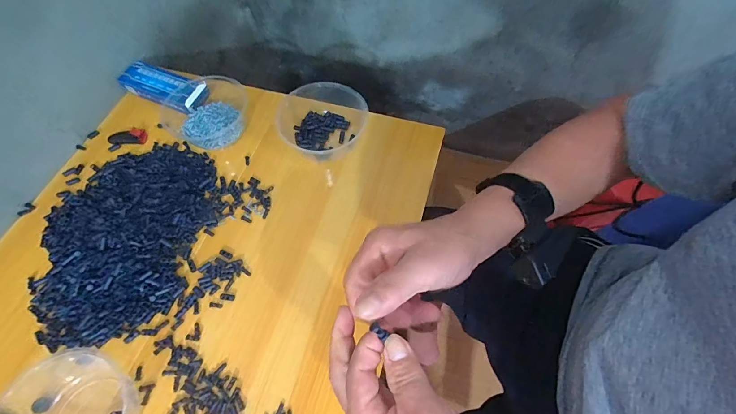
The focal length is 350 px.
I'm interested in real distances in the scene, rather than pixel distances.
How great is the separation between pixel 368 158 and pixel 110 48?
1.661 ft

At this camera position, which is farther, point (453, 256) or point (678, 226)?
point (678, 226)

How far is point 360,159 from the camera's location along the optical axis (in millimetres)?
560

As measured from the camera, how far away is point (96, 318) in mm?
443

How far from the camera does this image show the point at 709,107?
25.6 centimetres

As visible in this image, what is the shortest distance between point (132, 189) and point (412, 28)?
0.681 m

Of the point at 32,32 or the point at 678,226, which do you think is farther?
the point at 32,32

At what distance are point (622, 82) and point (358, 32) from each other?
2.133 feet

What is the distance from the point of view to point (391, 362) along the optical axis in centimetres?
23.7

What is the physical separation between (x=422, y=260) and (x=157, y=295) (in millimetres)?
392

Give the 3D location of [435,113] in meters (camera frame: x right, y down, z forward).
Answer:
(0.207, -0.288, 1.063)

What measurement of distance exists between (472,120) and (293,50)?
56.2 cm

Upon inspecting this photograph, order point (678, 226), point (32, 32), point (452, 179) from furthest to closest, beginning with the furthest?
point (452, 179) > point (32, 32) > point (678, 226)

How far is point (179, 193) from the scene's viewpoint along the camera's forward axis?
1.702 ft

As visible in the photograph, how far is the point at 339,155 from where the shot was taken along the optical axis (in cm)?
57.4

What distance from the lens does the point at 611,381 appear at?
0.254 meters

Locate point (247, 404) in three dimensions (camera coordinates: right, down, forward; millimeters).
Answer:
(-141, 232, 407)

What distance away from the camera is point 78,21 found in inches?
21.90

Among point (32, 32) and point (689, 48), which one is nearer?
point (32, 32)

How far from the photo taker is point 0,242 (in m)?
0.512

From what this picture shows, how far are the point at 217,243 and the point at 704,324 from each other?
518 mm

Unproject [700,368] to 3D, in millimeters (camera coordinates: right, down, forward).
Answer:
(219, 106, 228)

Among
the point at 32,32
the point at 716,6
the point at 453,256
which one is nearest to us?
the point at 453,256
